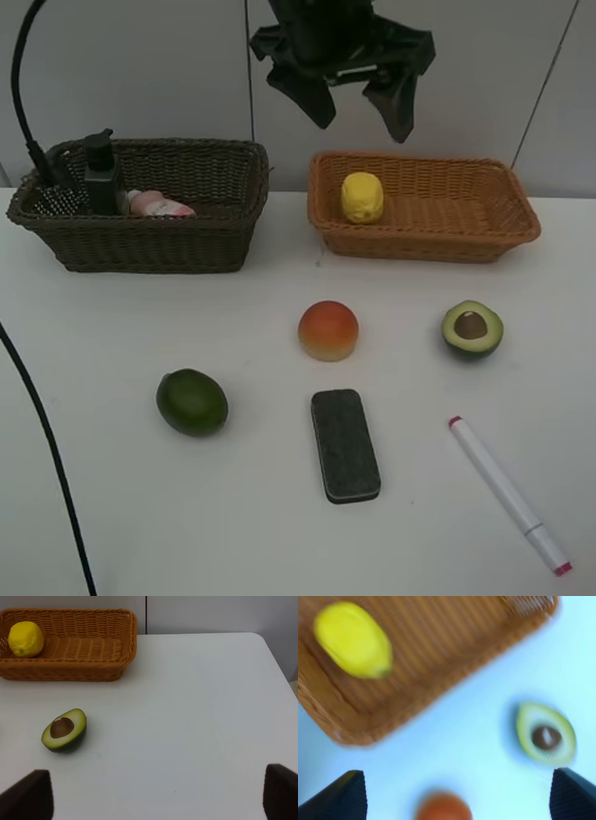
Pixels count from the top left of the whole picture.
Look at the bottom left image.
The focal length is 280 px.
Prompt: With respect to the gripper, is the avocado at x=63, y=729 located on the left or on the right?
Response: Left.

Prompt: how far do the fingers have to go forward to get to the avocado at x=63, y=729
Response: About 29 cm, forward only.

